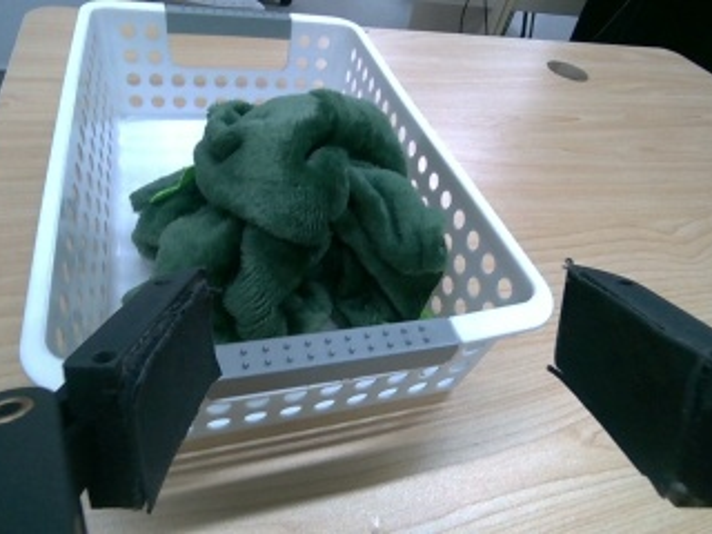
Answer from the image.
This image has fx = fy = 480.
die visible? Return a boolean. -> False
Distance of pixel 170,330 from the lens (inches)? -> 3.0 inches.
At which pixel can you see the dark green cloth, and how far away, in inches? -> 310,212, 6.6 inches
